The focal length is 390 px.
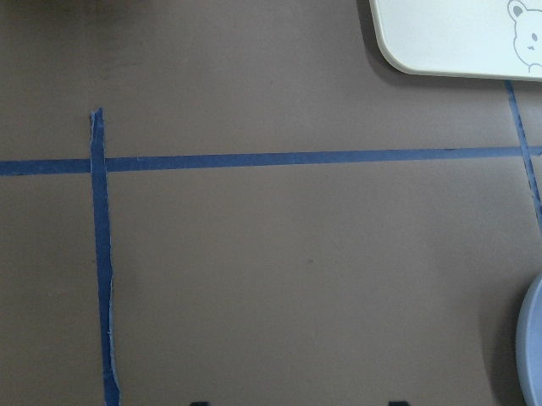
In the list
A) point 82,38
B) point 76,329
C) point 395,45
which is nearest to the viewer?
point 76,329

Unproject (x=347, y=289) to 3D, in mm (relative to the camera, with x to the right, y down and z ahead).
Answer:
(59, 66, 306)

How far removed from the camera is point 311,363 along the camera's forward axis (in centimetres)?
28.6

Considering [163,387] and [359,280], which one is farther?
[359,280]

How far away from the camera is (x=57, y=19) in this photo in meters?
0.27

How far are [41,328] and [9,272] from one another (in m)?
0.04

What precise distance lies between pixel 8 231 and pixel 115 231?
6.1 cm

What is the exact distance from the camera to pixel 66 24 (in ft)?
0.90

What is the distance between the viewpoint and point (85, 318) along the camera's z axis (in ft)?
0.80

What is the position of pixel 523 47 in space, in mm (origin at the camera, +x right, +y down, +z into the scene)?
(270, -169, 420)

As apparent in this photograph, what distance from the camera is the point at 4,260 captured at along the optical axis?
237mm

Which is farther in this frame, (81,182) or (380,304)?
(380,304)

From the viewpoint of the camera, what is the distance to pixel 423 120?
1.189 feet

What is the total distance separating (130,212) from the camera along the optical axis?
10.44 inches

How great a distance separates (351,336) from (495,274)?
15.8 centimetres

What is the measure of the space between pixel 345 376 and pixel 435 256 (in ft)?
0.42

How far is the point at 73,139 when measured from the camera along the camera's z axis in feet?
0.86

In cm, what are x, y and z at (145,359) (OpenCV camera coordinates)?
(-8.0, 9.9, 25.1)

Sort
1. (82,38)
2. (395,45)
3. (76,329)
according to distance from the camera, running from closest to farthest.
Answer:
1. (76,329)
2. (82,38)
3. (395,45)

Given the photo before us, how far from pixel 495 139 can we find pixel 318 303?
25.0cm

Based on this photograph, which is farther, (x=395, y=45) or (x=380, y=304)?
(x=395, y=45)

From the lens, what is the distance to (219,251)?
27.9 cm

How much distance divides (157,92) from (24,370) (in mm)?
198
